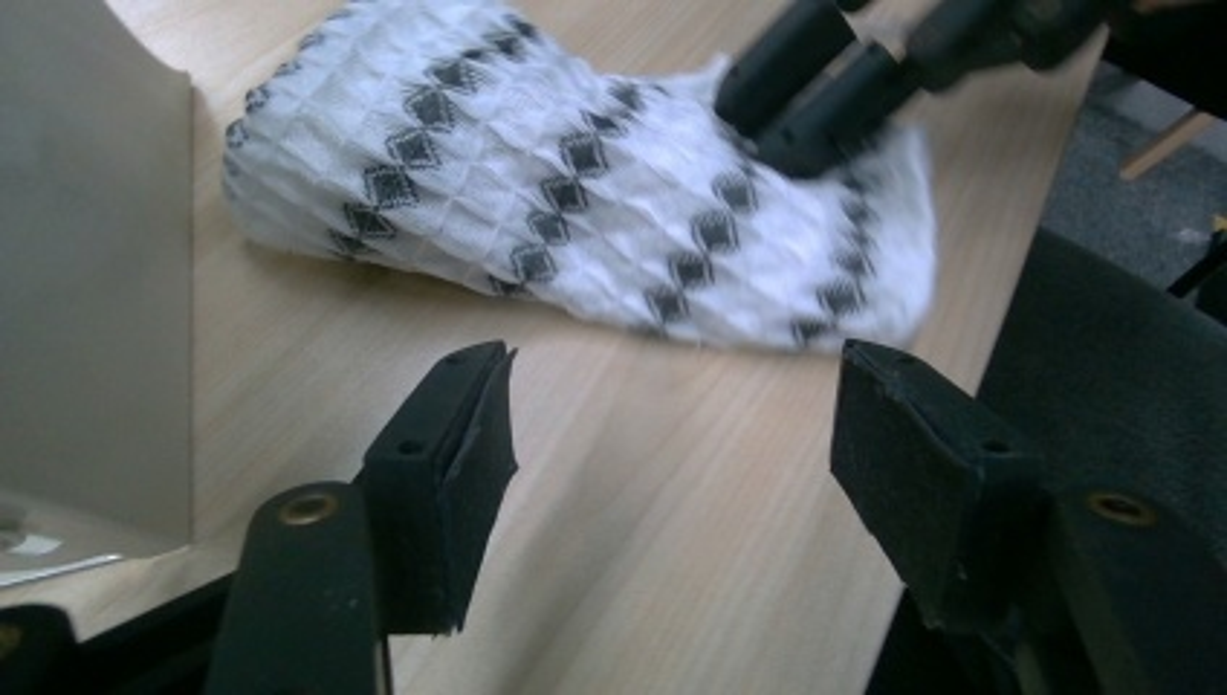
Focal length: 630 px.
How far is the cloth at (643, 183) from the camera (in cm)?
15.4
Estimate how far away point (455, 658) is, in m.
0.13
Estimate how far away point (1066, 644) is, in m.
0.06
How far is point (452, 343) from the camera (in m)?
0.16
